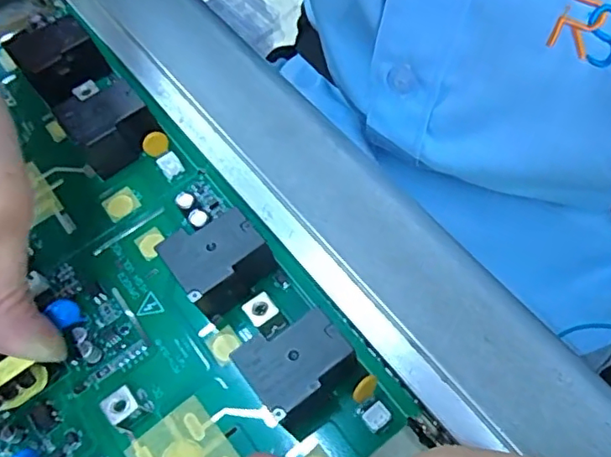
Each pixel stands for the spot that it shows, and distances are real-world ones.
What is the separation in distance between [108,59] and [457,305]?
7.71 inches

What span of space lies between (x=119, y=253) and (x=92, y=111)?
2.27 inches

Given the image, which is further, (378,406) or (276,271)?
(276,271)

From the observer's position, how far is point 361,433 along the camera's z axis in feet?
0.567

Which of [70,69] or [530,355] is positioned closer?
[530,355]

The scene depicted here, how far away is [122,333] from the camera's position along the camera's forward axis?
20.5 cm

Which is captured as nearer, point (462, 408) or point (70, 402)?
point (462, 408)

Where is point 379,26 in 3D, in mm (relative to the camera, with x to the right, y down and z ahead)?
(28, -73, 206)

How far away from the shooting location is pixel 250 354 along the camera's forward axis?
0.172 meters

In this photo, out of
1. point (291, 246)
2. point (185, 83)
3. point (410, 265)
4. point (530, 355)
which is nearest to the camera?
point (530, 355)

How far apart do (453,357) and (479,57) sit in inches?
4.25

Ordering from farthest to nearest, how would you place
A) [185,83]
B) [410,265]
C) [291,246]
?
[185,83], [291,246], [410,265]

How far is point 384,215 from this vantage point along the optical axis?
19.6cm

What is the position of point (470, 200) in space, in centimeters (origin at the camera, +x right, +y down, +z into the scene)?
(10.2, -1.6, 33.0)

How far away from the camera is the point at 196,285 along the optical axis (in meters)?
0.187

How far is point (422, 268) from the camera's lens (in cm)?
18.5

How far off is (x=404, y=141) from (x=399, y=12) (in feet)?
0.190

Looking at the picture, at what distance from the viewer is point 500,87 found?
20.0 cm

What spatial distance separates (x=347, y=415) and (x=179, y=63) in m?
0.169

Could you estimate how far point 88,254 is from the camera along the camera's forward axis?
22.6 centimetres

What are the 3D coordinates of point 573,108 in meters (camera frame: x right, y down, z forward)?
(0.092, -0.041, 0.184)

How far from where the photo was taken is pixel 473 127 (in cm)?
21.5

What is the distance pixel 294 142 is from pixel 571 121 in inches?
4.02
